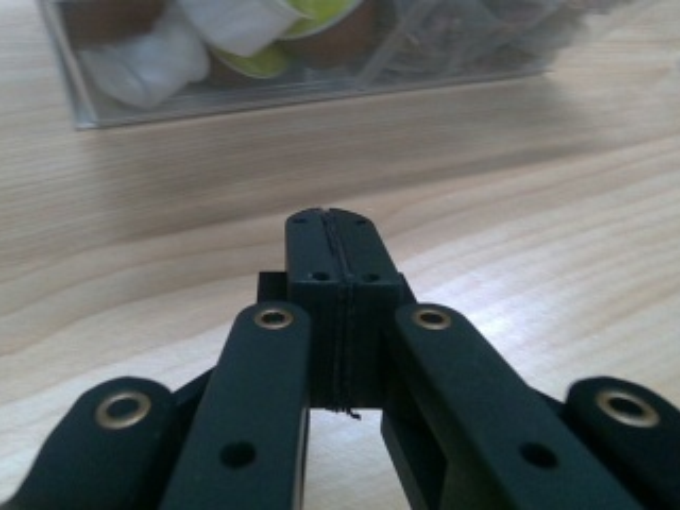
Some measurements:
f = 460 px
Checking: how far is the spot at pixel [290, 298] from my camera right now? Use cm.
8.8
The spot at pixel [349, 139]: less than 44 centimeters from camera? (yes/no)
Yes.
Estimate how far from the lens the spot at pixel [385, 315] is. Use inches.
3.5
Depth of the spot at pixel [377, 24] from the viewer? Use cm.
18.7
